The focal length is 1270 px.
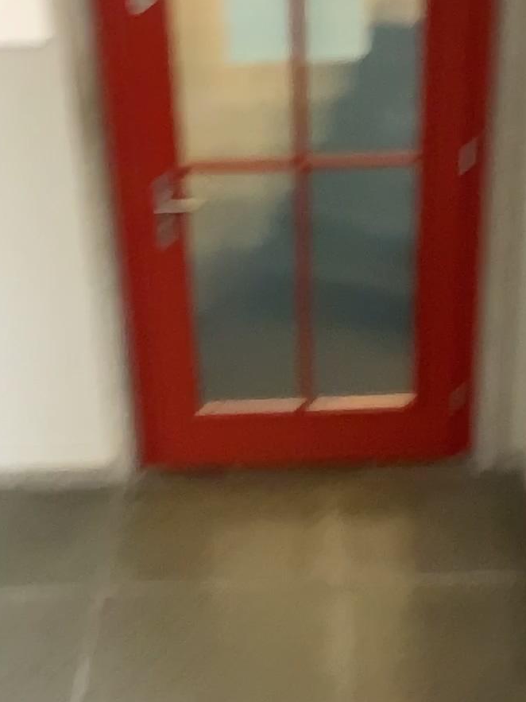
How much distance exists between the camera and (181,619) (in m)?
3.71

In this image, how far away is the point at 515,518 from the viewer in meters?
4.13

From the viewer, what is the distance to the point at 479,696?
3.33m

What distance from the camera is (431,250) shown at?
4.08m

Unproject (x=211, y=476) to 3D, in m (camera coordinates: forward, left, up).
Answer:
(4.44, 0.18, -0.44)

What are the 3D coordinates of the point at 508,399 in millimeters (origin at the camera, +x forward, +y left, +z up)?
(4196, -822, -161)

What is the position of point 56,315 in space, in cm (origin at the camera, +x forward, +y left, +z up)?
(418, 67, 11)

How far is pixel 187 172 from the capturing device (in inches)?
159

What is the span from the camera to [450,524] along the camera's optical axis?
4.15 meters

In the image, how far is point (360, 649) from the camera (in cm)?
355

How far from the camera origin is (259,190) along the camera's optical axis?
406 centimetres

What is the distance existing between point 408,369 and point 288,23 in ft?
3.98

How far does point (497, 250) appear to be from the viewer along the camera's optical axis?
4104 millimetres
